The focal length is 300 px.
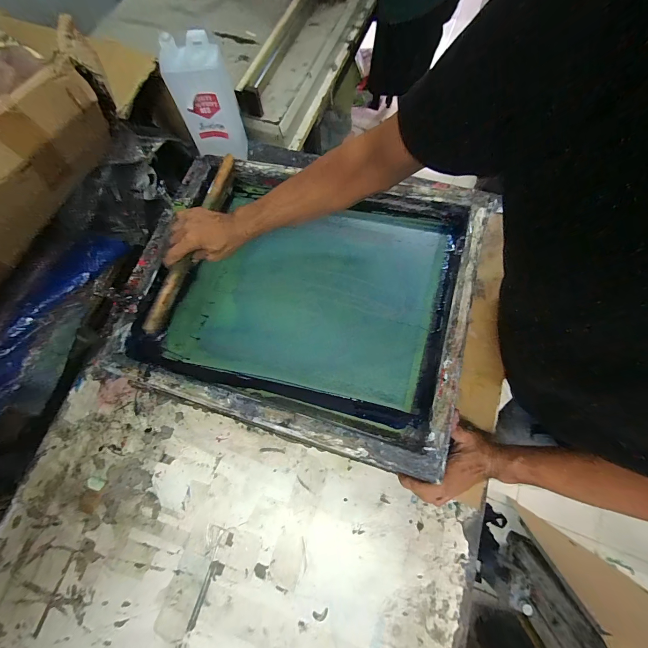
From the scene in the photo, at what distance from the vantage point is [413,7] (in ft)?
3.04

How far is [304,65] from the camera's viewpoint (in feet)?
2.44

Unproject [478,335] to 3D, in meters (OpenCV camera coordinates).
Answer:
(0.272, 0.020, 0.531)

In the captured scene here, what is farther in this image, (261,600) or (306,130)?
(306,130)

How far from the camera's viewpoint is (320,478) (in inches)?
18.89

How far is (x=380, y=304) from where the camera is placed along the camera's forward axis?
1.650 feet

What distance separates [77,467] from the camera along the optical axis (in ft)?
1.59

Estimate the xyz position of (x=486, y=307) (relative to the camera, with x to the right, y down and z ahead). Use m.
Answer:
(0.292, -0.029, 0.540)

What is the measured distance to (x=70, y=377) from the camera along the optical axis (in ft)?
2.34

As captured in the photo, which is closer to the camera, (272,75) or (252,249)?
(252,249)

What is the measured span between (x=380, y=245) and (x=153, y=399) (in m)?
0.48

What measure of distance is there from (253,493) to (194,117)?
658 mm

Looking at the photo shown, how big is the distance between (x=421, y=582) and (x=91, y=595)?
0.48 m

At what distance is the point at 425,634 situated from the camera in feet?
1.37

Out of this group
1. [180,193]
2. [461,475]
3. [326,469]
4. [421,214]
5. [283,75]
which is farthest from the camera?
[283,75]

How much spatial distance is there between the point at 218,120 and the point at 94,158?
0.22 m

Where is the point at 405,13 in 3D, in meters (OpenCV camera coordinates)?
(0.257, -0.975, 0.946)

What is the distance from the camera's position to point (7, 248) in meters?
0.43

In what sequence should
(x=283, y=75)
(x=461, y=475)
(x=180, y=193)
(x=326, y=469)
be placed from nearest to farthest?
(x=461, y=475)
(x=326, y=469)
(x=180, y=193)
(x=283, y=75)

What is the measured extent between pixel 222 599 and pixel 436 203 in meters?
0.70

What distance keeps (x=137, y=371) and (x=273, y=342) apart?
0.709 ft

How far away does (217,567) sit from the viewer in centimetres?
44.7

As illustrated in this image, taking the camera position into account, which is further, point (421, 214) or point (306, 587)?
point (421, 214)
